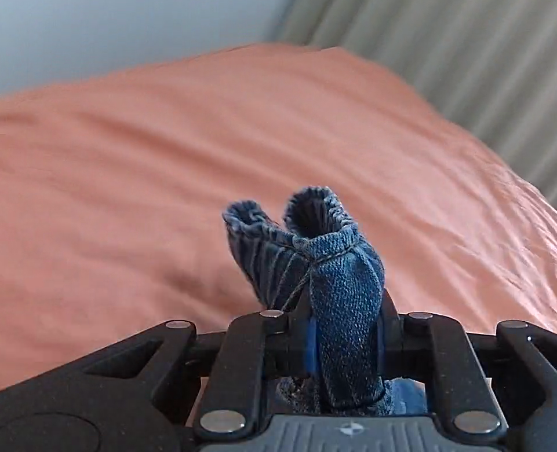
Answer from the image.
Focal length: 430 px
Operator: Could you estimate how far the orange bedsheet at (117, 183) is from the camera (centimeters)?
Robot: 38.1 cm
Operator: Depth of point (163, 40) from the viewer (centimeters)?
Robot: 117.5 cm
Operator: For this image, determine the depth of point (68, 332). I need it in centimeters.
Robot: 26.5 cm
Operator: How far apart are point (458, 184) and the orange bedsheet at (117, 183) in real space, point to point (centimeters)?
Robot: 58.6 cm
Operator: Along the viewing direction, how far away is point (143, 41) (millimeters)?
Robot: 1111 mm
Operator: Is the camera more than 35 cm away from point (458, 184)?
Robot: yes
